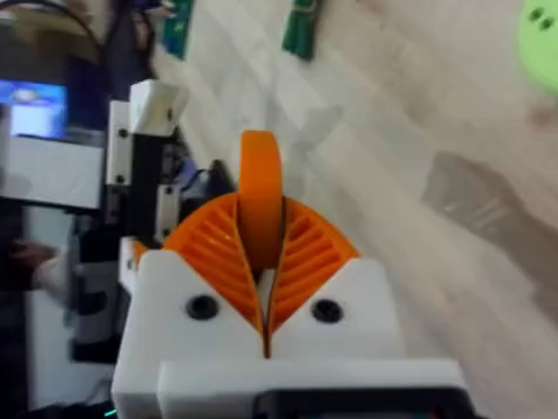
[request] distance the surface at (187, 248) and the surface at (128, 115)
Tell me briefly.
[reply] ~235 mm
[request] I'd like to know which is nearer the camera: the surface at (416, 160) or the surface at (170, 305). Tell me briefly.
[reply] I'd say the surface at (170, 305).
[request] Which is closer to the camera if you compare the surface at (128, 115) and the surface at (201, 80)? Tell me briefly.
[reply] The surface at (128, 115) is in front.
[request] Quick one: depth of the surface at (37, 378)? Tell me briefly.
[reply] Approximately 2600 mm.
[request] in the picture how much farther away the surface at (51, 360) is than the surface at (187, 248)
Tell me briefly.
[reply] I'd say 2482 mm.
